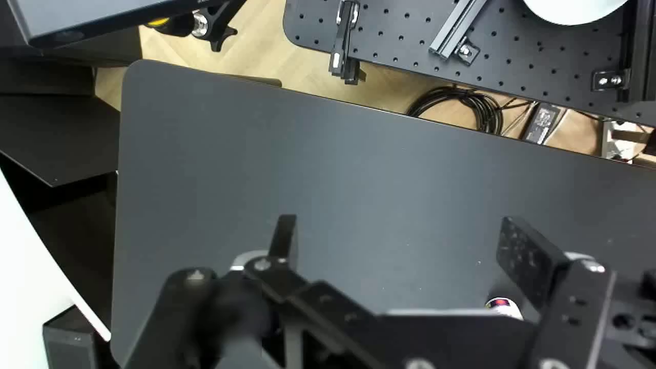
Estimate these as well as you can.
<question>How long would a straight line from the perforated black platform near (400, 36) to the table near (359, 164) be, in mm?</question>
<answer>212 mm</answer>
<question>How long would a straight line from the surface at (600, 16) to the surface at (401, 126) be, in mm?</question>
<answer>283 mm</answer>
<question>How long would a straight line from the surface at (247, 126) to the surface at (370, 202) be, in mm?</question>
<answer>256 mm</answer>
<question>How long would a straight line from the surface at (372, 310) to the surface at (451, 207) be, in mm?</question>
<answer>243 mm</answer>
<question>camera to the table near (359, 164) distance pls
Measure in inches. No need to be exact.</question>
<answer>25 in</answer>
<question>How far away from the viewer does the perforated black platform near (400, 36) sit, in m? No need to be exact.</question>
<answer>0.54 m</answer>
